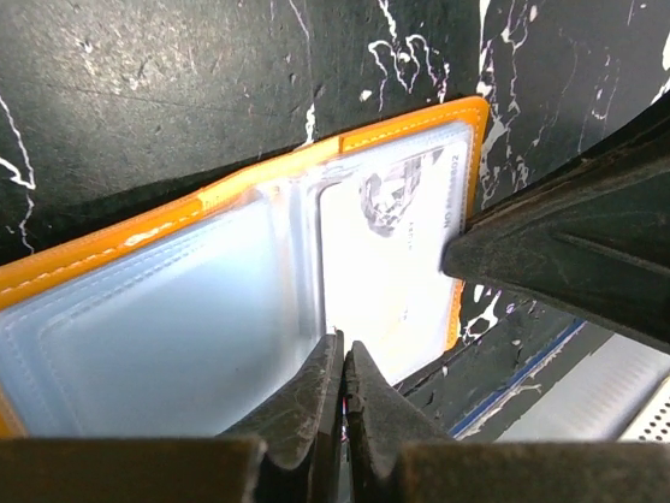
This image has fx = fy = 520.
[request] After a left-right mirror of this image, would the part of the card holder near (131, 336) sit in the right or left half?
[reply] right
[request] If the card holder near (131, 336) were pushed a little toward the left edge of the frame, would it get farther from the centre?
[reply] yes
